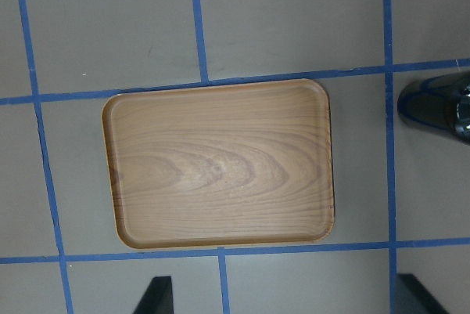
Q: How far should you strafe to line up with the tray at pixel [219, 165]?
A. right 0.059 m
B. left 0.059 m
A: B. left 0.059 m
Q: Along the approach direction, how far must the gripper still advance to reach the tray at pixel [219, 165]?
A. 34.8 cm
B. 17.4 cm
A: A. 34.8 cm
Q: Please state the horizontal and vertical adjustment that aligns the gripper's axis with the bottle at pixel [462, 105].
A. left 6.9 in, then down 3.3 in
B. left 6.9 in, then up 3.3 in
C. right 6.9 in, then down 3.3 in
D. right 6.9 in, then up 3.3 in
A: D. right 6.9 in, then up 3.3 in
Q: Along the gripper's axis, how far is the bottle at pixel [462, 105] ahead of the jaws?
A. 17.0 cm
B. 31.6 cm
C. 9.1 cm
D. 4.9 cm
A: A. 17.0 cm
